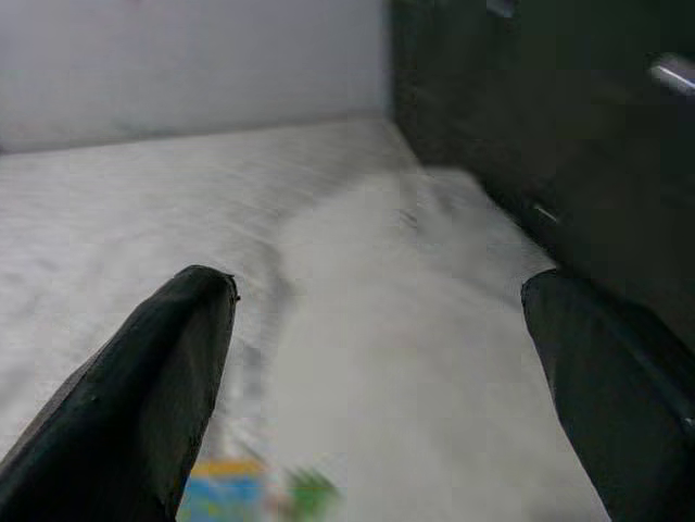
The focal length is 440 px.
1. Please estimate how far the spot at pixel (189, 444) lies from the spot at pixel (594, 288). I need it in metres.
0.080 metres
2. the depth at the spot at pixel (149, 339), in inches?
2.7 inches
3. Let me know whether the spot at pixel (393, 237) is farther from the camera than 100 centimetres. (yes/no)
no
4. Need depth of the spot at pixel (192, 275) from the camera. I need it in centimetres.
9.0 centimetres
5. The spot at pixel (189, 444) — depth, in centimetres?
7.8 centimetres
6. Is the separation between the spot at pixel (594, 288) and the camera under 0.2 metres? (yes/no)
yes
